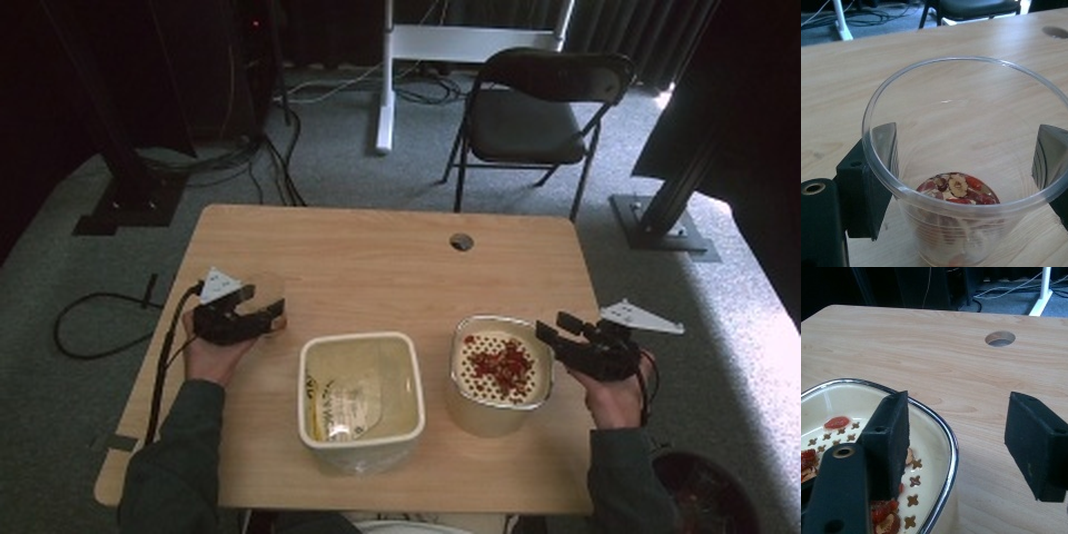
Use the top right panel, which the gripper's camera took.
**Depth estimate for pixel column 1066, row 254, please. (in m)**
0.164 m

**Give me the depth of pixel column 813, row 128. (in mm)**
237 mm

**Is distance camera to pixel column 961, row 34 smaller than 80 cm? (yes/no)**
yes

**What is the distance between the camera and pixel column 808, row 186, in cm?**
7.0 cm

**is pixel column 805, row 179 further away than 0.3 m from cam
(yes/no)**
no

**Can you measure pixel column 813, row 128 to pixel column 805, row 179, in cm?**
5.8 cm

